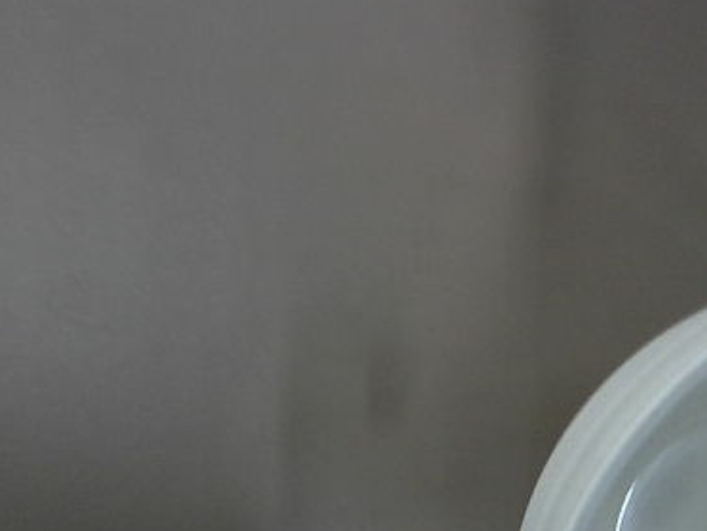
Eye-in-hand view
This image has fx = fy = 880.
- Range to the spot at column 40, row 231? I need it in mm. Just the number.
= 192
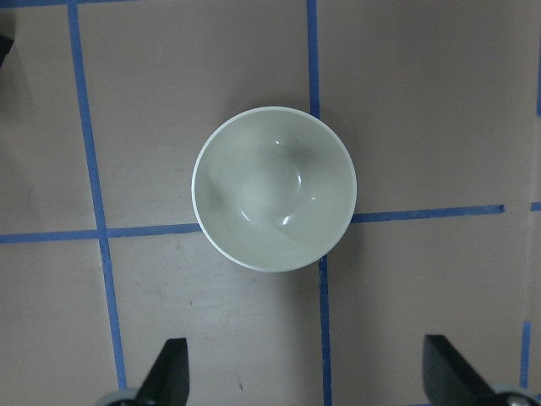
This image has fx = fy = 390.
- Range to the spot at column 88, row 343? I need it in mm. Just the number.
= 450
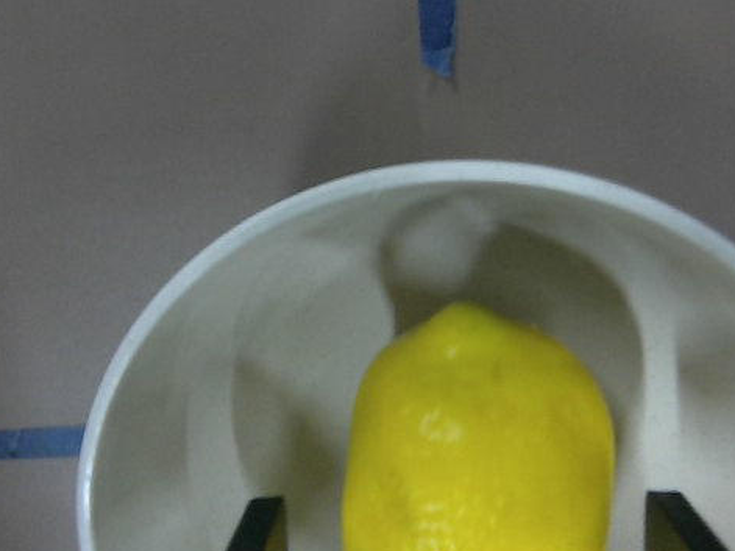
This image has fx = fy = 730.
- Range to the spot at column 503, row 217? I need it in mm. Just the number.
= 186
